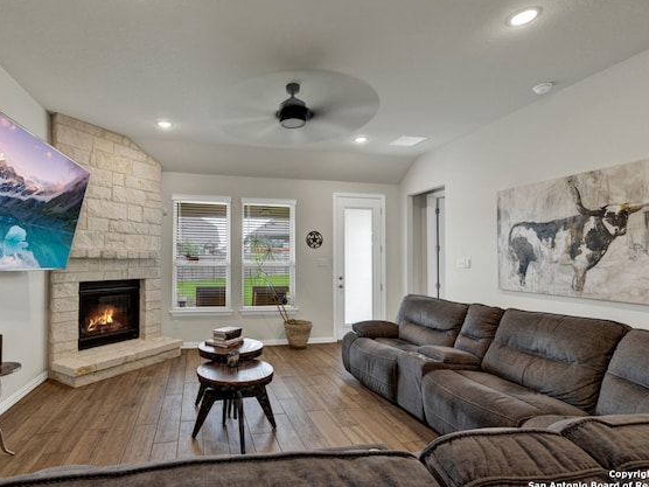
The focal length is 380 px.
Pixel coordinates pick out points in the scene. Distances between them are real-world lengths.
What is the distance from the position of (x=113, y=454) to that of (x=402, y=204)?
517 centimetres

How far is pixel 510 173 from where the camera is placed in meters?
4.04

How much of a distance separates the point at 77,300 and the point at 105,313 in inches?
21.2

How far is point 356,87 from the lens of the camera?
2299 mm

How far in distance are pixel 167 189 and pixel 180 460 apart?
17.3ft

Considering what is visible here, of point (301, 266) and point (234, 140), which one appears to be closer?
point (234, 140)

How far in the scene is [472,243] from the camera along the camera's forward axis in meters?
4.61

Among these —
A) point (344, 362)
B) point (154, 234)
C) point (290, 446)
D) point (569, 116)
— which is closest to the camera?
point (290, 446)

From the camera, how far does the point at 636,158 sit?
2.89 metres

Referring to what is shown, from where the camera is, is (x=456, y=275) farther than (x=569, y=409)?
Yes

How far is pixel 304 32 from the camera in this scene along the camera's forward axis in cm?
249

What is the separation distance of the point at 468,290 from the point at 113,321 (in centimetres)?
447

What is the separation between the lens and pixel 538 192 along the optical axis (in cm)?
365

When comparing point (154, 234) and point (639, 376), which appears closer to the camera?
point (639, 376)

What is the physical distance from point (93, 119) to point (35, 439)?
10.3 feet

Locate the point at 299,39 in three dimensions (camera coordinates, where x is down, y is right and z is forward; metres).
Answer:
(-1.39, -0.17, 2.57)

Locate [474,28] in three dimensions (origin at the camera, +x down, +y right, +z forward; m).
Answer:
(-1.40, 0.98, 2.50)

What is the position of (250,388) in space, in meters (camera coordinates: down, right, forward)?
(1.09, -0.56, 2.84)

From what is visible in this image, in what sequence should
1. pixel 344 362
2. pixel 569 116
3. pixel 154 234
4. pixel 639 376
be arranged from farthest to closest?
pixel 154 234 → pixel 344 362 → pixel 569 116 → pixel 639 376

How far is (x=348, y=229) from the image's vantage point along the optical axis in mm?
6238

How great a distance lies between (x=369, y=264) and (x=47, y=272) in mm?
4390

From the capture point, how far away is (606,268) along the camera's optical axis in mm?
3048

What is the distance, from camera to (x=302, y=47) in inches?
105
